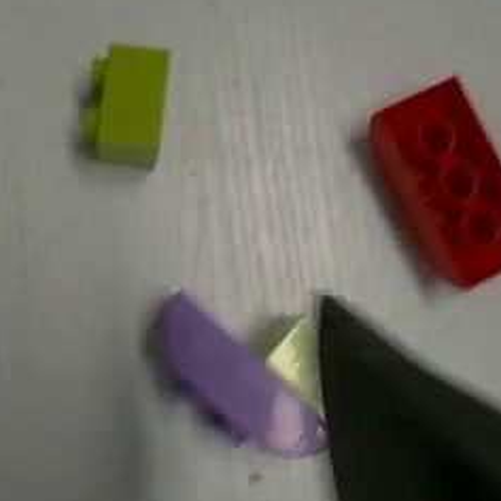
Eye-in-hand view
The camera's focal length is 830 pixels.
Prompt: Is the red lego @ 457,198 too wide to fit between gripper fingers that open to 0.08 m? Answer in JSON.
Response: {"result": false}

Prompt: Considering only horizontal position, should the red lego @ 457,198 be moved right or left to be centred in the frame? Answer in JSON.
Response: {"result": "left"}

